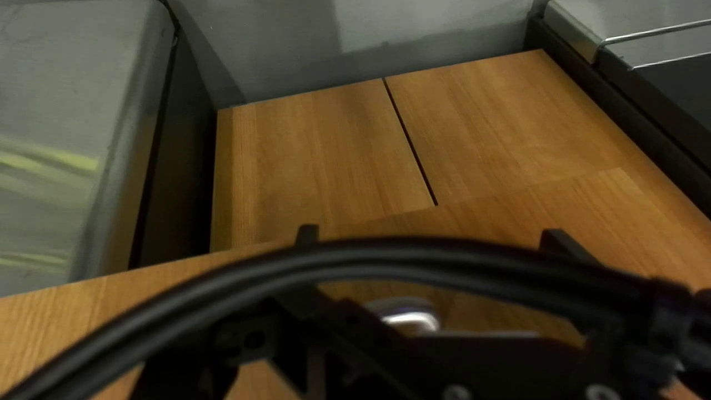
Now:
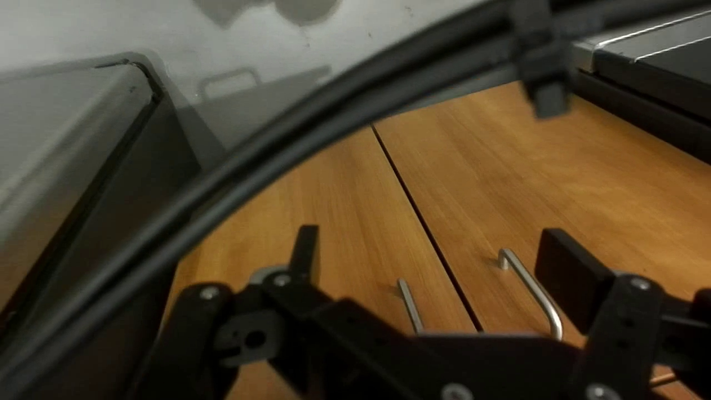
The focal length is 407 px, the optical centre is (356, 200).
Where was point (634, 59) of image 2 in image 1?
[632, 67]
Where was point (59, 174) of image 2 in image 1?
[132, 143]
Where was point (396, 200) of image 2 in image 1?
[410, 170]
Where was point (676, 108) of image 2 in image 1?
[652, 119]
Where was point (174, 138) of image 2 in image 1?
[192, 74]
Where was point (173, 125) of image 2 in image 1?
[190, 59]
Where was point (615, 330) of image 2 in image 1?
on the gripper
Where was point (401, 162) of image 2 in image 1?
[413, 129]
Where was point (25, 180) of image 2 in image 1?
[112, 153]
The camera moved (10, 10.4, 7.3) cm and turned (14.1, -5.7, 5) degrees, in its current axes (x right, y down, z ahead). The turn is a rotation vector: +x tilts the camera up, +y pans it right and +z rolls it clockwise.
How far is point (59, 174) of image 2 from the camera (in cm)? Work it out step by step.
Same point in image 1: (132, 143)
Lens distortion: small
With the camera's turn undone = (132, 143) rotated by (-14.1, 5.7, -5) degrees = (182, 261)
Parallax in x = 182 - 59 = 123 px
Pixels from centre = 182 - 356 = -174 px
Depth = (focal length * move right - pixels from centre * move ahead) / parallax = (407 * 10 - (-174) * 7.3) / 123 = (4070 - (-1270.2)) / 123 = 5340.2 / 123 = 43.4 cm
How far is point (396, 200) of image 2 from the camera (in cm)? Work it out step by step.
Same point in image 1: (410, 170)
Lens distortion: small
With the camera's turn undone = (410, 170) rotated by (-14.1, 5.7, -5) degrees = (454, 265)
Parallax in y = 265 - 200 = 65 px
Pixels from centre = 265 - 200 = 65 px
Depth = (focal length * move down - pixels from centre * move ahead) / parallax = (407 * 10.4 - 65 * 7.3) / 65 = (4232.8 - 474.5) / 65 = 3758.3 / 65 = 57.8 cm
